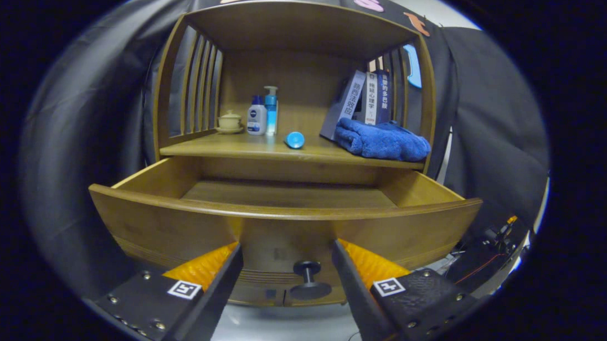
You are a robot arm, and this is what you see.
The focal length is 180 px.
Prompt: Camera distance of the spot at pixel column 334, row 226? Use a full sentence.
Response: In camera coordinates, the spot at pixel column 334, row 226 has a depth of 13.6 cm.

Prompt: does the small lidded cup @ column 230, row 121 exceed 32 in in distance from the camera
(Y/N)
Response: N

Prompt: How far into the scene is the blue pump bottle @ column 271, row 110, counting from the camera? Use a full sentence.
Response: The depth of the blue pump bottle @ column 271, row 110 is 53.3 cm.

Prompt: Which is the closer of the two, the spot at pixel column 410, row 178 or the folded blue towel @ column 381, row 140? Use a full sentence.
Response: Between the spot at pixel column 410, row 178 and the folded blue towel @ column 381, row 140, the one more in the foreground is the folded blue towel @ column 381, row 140.

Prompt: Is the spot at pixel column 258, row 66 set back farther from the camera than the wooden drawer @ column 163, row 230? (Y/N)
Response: Y

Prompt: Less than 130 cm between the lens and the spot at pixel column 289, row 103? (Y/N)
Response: Y

